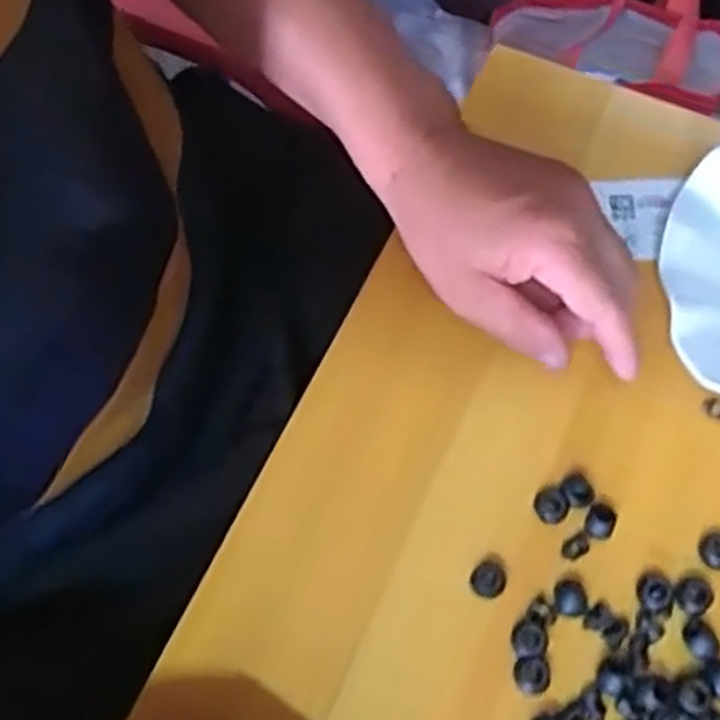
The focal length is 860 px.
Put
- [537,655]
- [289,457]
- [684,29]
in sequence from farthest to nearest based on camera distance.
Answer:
[684,29] > [289,457] > [537,655]

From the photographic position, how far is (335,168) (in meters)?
0.503

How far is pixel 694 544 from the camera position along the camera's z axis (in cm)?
39.2

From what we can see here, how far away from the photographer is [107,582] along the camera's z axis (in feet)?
1.414

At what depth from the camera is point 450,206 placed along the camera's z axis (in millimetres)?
380

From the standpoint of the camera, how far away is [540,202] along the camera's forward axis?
364mm

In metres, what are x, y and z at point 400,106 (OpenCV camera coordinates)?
(0.019, -0.117, 0.386)

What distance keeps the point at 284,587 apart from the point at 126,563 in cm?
8.7

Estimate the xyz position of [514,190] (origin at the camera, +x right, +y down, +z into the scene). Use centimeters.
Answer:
(6.8, -7.5, 36.9)

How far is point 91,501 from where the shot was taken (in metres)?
0.439

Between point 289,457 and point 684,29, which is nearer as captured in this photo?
point 289,457

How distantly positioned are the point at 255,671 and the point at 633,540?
176 millimetres

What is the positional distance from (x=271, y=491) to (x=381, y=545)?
56 mm

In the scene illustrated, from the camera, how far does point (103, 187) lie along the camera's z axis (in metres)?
0.318

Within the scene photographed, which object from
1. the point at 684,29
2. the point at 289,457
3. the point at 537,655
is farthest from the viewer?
the point at 684,29

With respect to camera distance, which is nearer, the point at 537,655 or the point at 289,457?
the point at 537,655

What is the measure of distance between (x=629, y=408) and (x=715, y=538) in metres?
0.068

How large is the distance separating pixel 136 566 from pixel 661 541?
0.247 m

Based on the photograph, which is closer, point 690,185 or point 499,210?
point 499,210

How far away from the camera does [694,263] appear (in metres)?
0.427

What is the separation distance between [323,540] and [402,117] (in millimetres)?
197

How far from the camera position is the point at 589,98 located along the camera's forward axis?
48.9 centimetres

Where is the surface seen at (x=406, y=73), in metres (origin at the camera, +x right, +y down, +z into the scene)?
(0.022, -0.133, 0.387)
